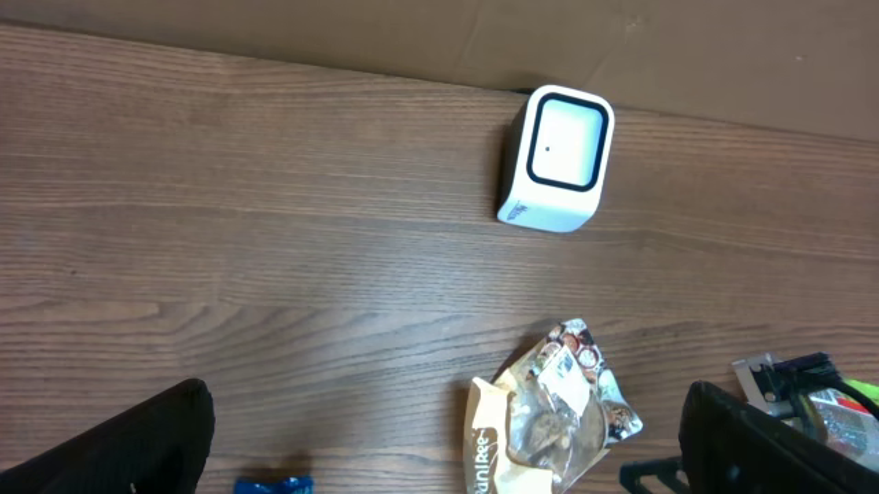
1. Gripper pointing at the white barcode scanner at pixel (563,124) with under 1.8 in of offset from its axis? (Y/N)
N.
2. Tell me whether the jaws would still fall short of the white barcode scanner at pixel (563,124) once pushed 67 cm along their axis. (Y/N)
N.
